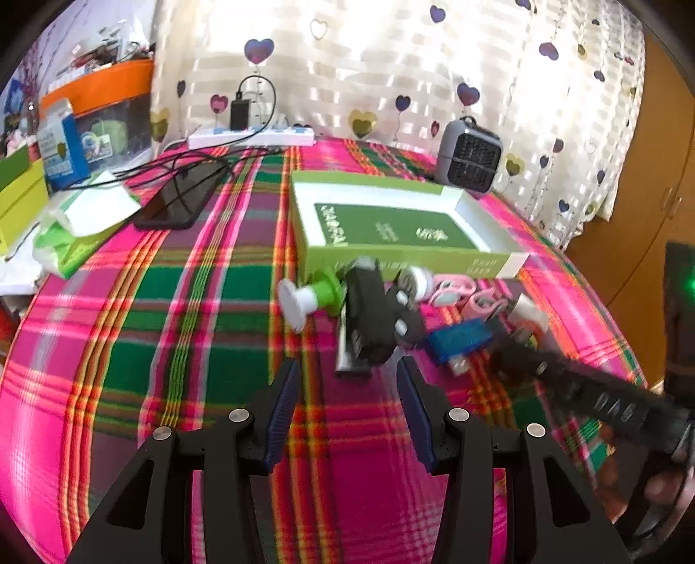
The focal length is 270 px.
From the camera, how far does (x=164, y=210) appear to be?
226 mm

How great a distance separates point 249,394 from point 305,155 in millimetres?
408

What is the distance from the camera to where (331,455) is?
11.8 centimetres

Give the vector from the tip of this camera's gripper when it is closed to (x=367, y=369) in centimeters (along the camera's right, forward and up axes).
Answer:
(1.2, 1.8, -0.8)

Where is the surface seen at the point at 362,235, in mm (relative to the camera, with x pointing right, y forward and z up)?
(16, 257, 58)

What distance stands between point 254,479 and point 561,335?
0.299 m

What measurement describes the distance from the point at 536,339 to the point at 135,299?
33.5 centimetres

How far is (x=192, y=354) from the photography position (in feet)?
0.462

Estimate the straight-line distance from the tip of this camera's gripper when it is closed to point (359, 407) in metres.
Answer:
0.031

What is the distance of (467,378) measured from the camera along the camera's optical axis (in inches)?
6.48

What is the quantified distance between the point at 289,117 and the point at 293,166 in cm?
25.1

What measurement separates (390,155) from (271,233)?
0.416 meters

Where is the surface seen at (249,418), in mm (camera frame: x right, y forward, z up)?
(-30, 72, -38)

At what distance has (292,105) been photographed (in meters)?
0.475

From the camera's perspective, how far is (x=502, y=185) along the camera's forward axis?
69.3 centimetres

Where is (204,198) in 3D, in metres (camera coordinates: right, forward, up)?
(-0.159, 0.255, 0.108)

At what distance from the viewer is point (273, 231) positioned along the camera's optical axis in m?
0.239

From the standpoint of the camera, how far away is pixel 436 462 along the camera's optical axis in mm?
61

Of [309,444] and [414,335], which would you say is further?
[414,335]

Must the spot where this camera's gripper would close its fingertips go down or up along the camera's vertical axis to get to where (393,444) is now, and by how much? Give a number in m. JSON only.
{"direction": "down", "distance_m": 0.046}

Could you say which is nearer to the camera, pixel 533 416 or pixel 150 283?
pixel 533 416

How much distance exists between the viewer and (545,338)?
20.8 cm

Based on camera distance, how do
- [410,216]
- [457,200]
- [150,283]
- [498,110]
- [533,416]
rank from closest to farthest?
[533,416]
[150,283]
[410,216]
[457,200]
[498,110]

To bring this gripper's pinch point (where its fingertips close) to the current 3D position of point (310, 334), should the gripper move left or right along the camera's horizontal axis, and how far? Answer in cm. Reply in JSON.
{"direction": "left", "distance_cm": 2.3}

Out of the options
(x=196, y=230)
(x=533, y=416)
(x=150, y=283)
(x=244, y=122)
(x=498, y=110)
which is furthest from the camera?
(x=498, y=110)

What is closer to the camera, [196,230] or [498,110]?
[196,230]

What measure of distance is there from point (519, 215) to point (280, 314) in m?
0.516
